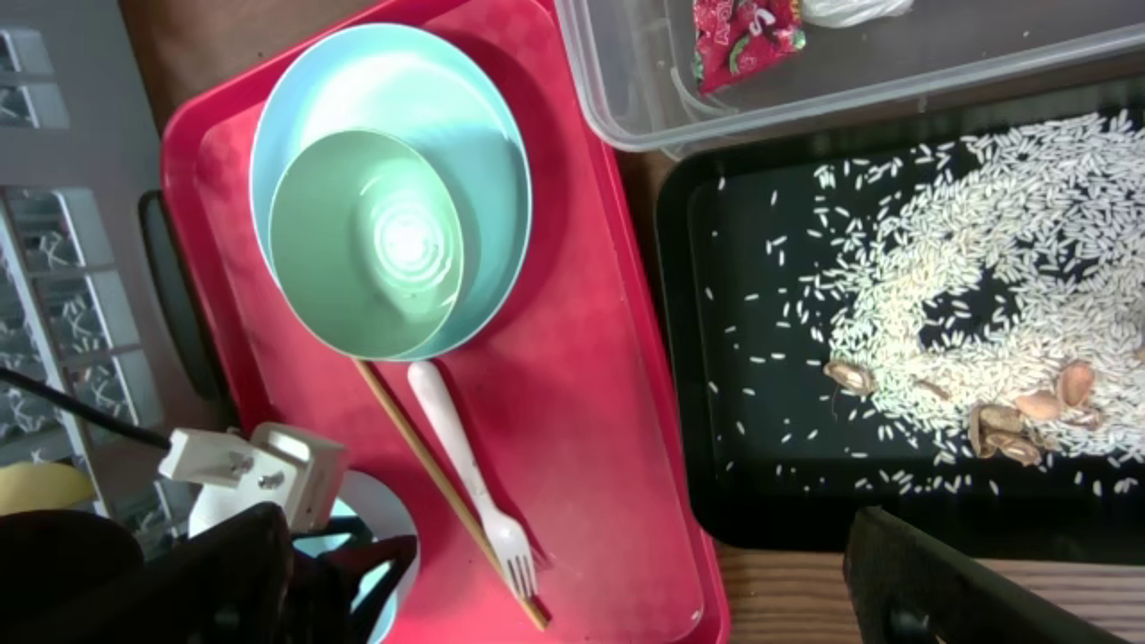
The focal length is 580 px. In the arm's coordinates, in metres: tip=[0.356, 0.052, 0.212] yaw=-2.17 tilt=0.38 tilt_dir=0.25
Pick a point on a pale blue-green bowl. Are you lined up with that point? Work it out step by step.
Pale blue-green bowl: at (383, 79)
Spot straight below the gripper: (691, 319)
Gap right in the picture: about -0.175 m
Gap up in the picture: about 0.127 m
Picture right, in the arm's axes = (cos(yaw), sin(yaw)) = (cos(-2.17), sin(-2.17)) = (-0.564, -0.826)
Picture up, in the arm's axes = (-sin(yaw), cos(yaw)) = (0.826, -0.564)
Move = gap right * picture right + gap up * picture up = -0.175 * (-0.564, -0.826) + 0.127 * (0.826, -0.564) = (0.204, 0.073) m
Goal = tip + move = (0.356, 0.052) + (0.204, 0.073) = (0.560, 0.125) m
Length of the move = sqrt(0.204^2 + 0.073^2) = 0.217 m
Lined up (within 0.02 m)? 0.217 >= 0.02, so no
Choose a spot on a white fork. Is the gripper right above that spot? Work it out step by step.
White fork: at (503, 528)
Spot straight below the gripper: (691, 319)
Gap right in the picture: about -0.109 m
Gap up in the picture: about -0.139 m
Picture right, in the arm's axes = (cos(yaw), sin(yaw)) = (cos(-2.17), sin(-2.17)) = (-0.564, -0.826)
Picture up, in the arm's axes = (-sin(yaw), cos(yaw)) = (0.826, -0.564)
Move = gap right * picture right + gap up * picture up = -0.109 * (-0.564, -0.826) + (-0.139) * (0.826, -0.564) = (-0.053, 0.168) m
Goal = tip + move = (0.356, 0.052) + (-0.053, 0.168) = (0.303, 0.220) m
Length of the move = sqrt((-0.053)^2 + 0.168^2) = 0.176 m
Lined up (within 0.02 m)? 0.176 >= 0.02, so no
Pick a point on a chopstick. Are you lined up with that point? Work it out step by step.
Chopstick: at (371, 378)
Spot straight below the gripper: (691, 319)
Gap right in the picture: about -0.199 m
Gap up in the picture: about -0.050 m
Picture right, in the arm's axes = (cos(yaw), sin(yaw)) = (cos(-2.17), sin(-2.17)) = (-0.564, -0.826)
Picture up, in the arm's axes = (-sin(yaw), cos(yaw)) = (0.826, -0.564)
Move = gap right * picture right + gap up * picture up = -0.199 * (-0.564, -0.826) + (-0.050) * (0.826, -0.564) = (0.071, 0.193) m
Goal = tip + move = (0.356, 0.052) + (0.071, 0.193) = (0.427, 0.245) m
Length of the move = sqrt(0.071^2 + 0.193^2) = 0.206 m
Lined up (within 0.02 m)? 0.206 >= 0.02, so no
